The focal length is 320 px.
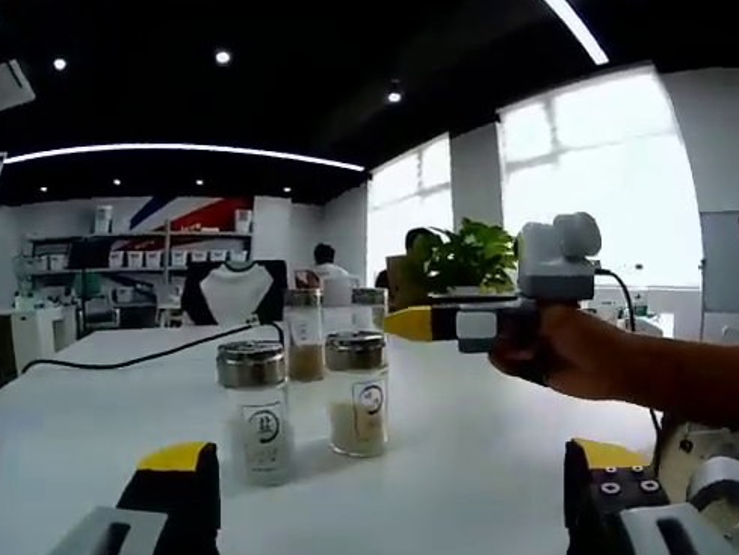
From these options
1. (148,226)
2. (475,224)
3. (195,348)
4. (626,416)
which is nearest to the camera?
(626,416)

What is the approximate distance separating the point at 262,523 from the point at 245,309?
1155mm

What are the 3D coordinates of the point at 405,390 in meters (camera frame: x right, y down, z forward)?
(0.042, 0.135, 0.361)

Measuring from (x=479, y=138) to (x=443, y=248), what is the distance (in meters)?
2.40

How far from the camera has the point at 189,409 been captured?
27.6 cm

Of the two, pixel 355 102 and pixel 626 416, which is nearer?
pixel 626 416

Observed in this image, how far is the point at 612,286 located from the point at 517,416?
2192 millimetres

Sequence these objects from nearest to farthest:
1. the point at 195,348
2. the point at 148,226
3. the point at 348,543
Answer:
the point at 348,543 → the point at 195,348 → the point at 148,226

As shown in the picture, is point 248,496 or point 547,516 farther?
point 248,496

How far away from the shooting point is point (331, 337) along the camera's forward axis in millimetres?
221

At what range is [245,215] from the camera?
4.87m

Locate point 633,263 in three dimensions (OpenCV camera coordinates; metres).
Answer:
(1.852, -0.148, 1.671)

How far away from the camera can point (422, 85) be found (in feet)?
8.98

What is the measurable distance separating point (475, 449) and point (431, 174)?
12.008 ft

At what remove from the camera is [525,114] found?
2.45m

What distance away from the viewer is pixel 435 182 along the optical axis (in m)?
3.49

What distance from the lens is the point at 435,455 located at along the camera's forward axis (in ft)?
0.66

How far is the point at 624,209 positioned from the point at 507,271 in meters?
1.62

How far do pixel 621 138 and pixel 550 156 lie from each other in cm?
68.4

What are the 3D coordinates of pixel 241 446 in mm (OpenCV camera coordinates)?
(-80, 100, 161)

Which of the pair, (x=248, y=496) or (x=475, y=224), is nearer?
(x=248, y=496)

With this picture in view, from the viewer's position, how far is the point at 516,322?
219mm

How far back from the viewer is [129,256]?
387.8cm
